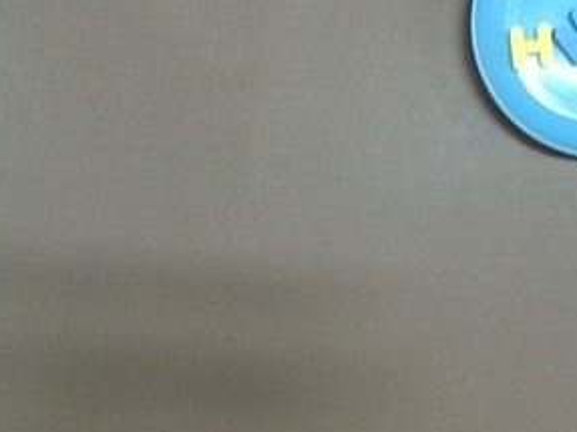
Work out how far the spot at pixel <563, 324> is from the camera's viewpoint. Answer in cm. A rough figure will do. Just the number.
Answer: 58
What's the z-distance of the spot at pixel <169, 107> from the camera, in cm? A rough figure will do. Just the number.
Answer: 60
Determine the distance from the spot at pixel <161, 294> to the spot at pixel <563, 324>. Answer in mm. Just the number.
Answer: 308
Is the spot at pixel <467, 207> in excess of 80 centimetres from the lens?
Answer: No
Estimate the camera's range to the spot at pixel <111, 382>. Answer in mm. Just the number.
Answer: 619
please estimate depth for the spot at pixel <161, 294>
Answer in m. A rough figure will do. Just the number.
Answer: 0.61
